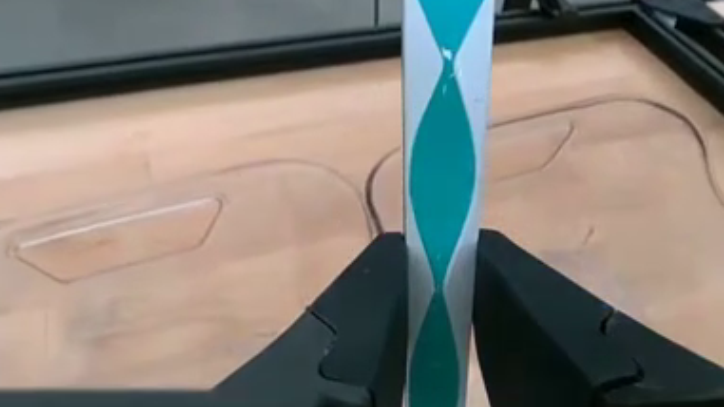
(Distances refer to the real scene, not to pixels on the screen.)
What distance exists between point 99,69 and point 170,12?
5.906 feet

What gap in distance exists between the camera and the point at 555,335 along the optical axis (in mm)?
68

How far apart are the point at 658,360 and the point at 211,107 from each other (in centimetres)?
39.1

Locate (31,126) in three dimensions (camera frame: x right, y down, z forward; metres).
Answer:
(-0.207, -0.049, 0.386)

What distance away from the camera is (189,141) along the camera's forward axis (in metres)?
0.39

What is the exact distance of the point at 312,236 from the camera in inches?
13.83

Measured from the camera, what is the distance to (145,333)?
299 millimetres

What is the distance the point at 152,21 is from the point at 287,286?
190.7cm

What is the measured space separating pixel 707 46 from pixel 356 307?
57.0 cm

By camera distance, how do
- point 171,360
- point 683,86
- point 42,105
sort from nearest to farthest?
point 171,360, point 42,105, point 683,86

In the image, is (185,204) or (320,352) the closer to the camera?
(320,352)

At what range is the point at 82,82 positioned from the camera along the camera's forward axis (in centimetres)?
40.6

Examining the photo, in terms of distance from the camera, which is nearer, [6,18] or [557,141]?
[557,141]

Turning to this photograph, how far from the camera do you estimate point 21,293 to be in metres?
0.30

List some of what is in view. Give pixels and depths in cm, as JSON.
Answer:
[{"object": "teal-and-white handle", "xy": [447, 94], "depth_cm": 9.0}]

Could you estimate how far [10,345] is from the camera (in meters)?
0.29

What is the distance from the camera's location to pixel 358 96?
0.45 m

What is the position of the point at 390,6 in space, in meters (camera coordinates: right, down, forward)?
(0.106, -0.729, 2.227)
